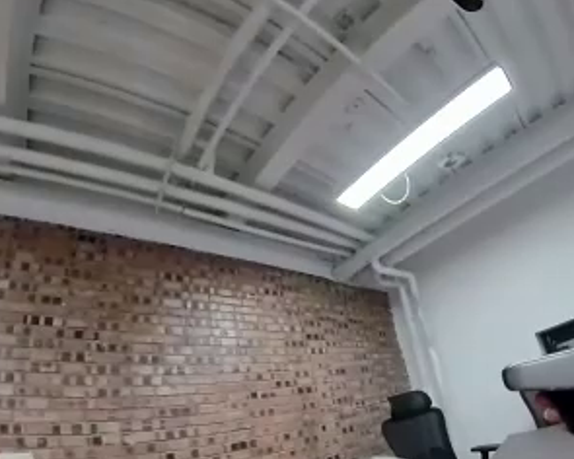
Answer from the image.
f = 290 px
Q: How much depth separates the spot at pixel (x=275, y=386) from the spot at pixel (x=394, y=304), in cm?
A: 123
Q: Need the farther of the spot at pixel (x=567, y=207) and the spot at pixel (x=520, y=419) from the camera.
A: spot at pixel (x=567, y=207)
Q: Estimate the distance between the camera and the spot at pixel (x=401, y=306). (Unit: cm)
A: 287
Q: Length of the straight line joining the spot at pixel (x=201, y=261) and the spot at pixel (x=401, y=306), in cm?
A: 208
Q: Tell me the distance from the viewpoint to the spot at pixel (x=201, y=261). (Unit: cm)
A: 203
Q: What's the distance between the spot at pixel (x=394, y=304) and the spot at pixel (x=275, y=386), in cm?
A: 178
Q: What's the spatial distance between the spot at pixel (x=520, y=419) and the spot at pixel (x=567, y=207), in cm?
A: 179
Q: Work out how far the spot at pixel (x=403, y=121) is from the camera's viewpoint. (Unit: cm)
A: 203
